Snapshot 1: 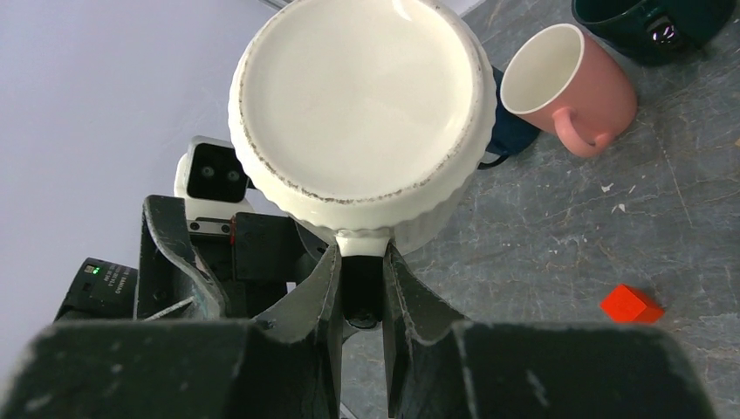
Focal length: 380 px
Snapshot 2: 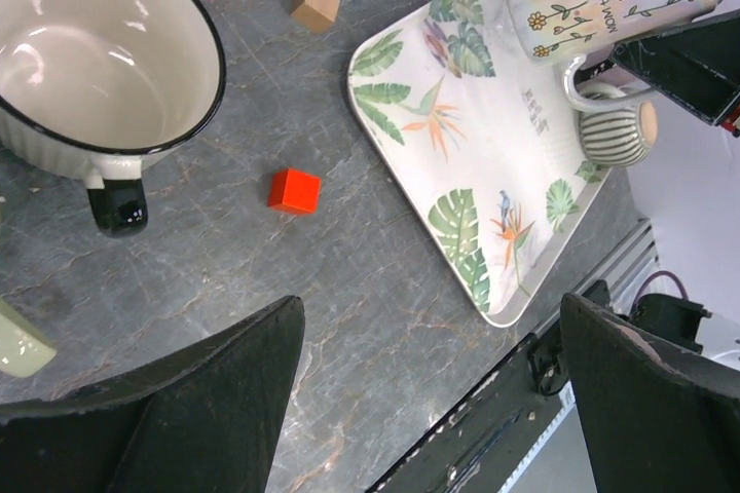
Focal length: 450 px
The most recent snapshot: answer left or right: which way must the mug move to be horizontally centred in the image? right
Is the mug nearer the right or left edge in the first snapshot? right
